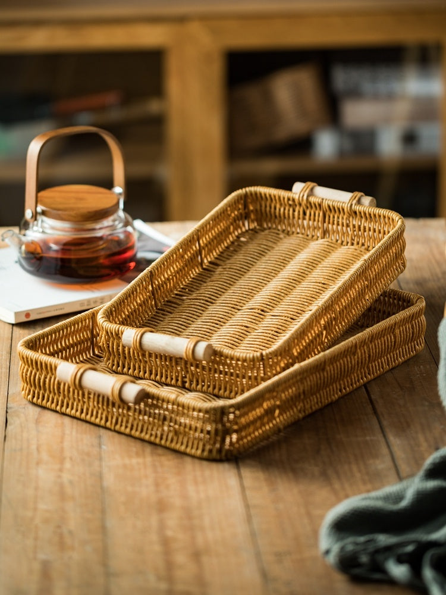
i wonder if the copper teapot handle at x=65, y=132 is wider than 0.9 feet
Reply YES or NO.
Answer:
NO.
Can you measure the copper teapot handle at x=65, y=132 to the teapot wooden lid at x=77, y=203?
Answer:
0.3 feet.
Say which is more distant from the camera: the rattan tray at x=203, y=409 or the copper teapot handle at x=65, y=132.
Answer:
The copper teapot handle.
